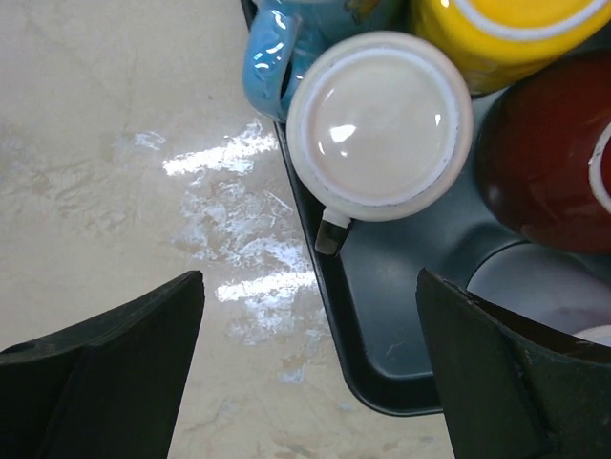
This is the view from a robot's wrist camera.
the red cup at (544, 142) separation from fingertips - 5.2 inches
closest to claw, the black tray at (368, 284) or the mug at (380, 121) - The mug
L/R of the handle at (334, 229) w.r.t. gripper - Right
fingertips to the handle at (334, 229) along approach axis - 1.7 inches
